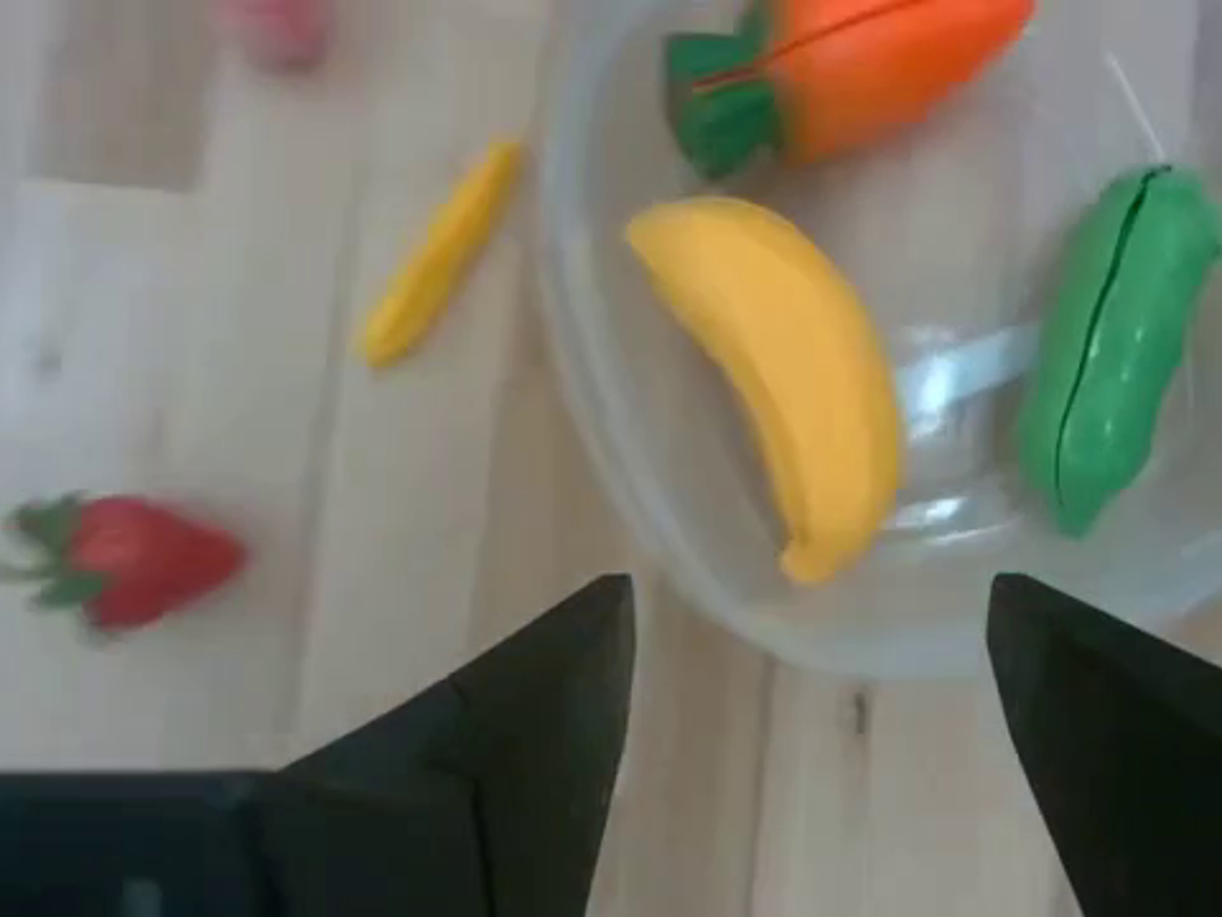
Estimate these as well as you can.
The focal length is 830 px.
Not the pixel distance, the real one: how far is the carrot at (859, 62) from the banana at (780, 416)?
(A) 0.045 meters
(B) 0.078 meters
(B)

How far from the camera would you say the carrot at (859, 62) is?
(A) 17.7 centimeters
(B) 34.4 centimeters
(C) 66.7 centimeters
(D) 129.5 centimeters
(A)

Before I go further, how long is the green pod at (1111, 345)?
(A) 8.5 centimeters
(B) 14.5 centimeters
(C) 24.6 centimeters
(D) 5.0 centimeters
(A)

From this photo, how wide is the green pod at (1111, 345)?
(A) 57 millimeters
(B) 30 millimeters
(B)

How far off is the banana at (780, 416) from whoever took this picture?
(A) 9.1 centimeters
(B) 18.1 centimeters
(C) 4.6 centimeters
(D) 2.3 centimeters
(B)

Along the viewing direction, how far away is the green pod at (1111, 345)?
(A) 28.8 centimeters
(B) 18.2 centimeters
(B)

